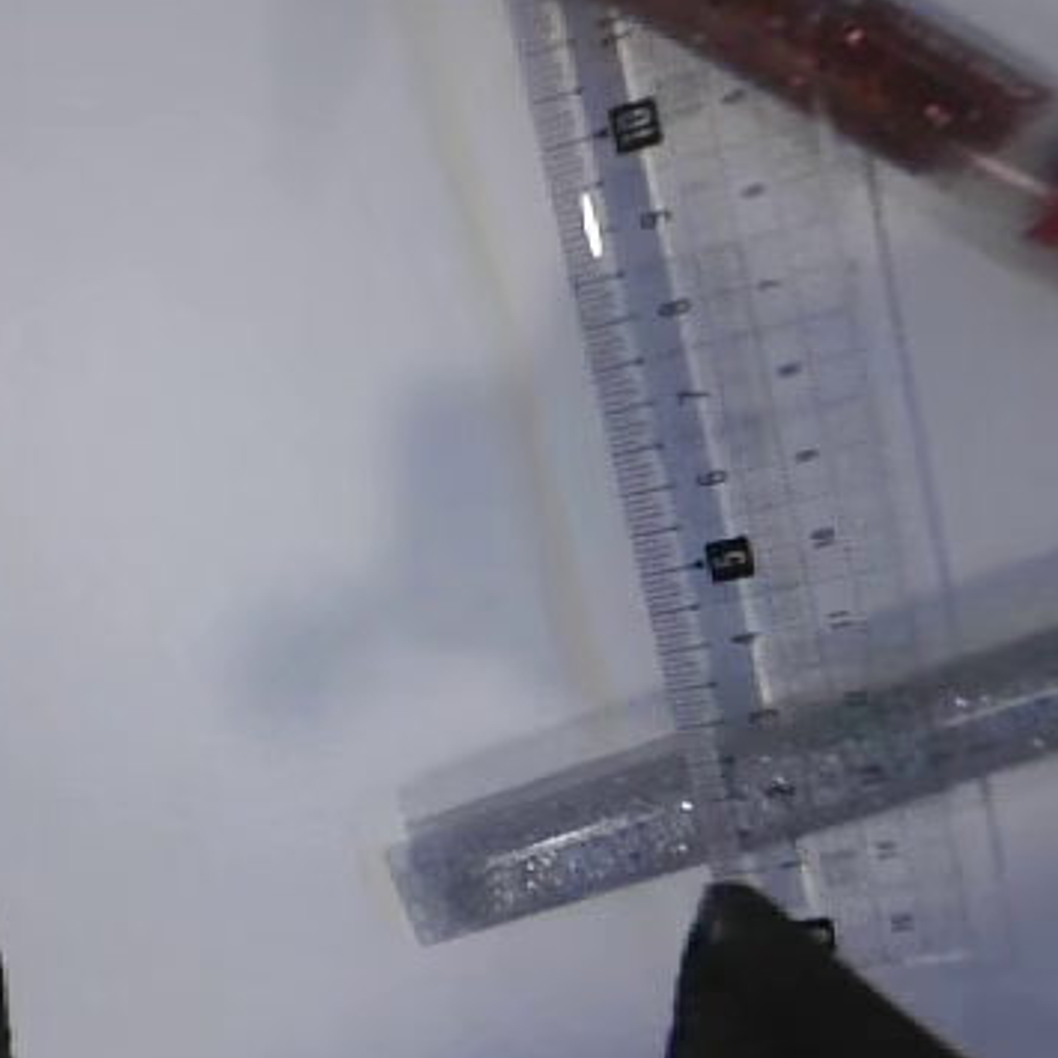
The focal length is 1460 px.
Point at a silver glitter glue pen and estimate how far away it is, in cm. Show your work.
Position in the image: (576, 832)
Edge pixels: (840, 701), (872, 812)
Span in the image = sqrt((872 - 840)^2 + (812 - 701)^2) = 116 px
True span: about 1.4 cm
Distance = focal length * true span / span in the image = 1460 * 1.4 / 116 = 17.6 cm
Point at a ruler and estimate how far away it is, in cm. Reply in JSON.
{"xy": [722, 227], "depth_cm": 16.2}
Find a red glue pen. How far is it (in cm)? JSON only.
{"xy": [910, 87], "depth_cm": 15.7}
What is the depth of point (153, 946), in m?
0.216
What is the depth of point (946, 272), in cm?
17.2
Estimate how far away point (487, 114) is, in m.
0.175
